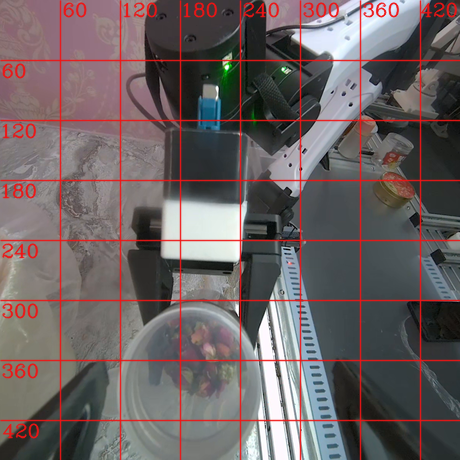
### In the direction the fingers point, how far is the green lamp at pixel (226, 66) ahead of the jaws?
4 in

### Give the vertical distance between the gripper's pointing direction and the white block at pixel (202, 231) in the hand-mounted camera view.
2 in up

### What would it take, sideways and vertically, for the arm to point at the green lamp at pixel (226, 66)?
0 in to the right and 4 in up

